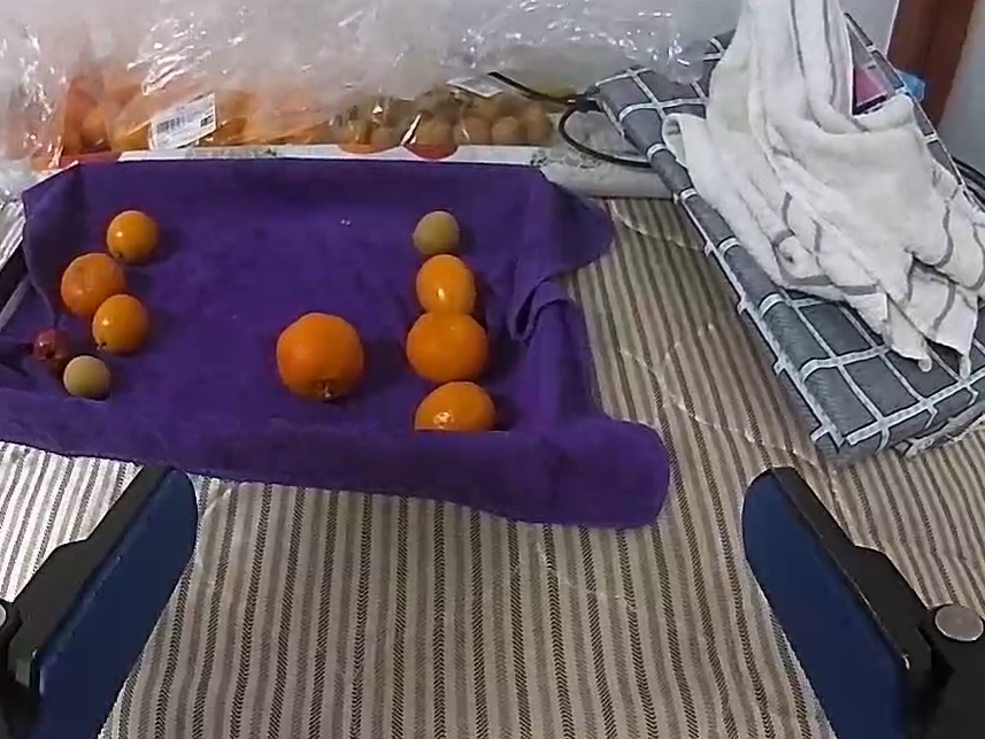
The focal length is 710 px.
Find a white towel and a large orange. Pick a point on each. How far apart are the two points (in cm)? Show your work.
White towel: at (843, 206), depth ~ 33.7 cm
Large orange: at (318, 352), depth ~ 31.9 cm
Difference across the image ~ 27.7 cm
Depth difference = 33.7 - 31.9 = 1.8 cm
Straight-line distance = sqrt(difference across the image**2 + depth difference**2) = sqrt(27.7**2 + 1.8**2) = 27.8 cm
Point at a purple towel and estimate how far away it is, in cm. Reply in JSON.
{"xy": [268, 243], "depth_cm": 42.6}
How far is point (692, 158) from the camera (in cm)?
39.2
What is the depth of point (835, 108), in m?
0.34
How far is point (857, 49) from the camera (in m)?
0.44
